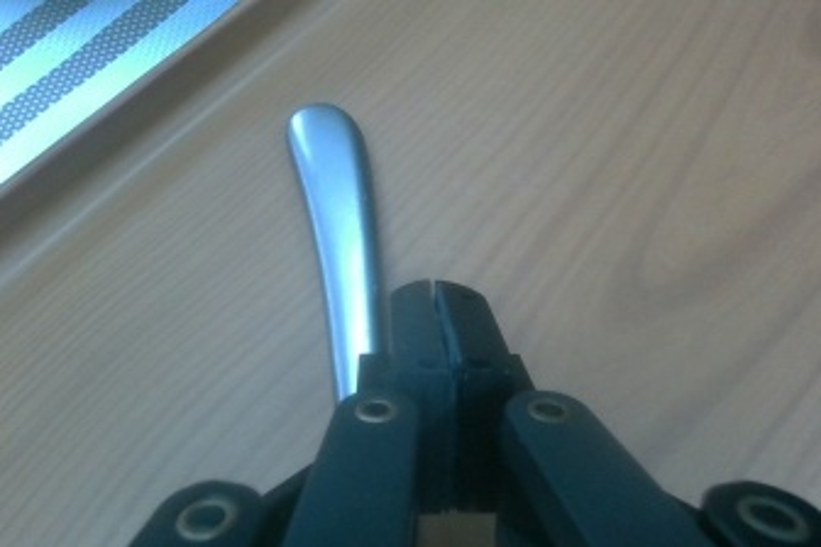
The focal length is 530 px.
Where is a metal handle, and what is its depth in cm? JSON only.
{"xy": [326, 140], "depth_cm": 13.1}
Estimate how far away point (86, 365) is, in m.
0.114
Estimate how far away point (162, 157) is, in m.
0.132
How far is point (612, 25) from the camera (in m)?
0.149
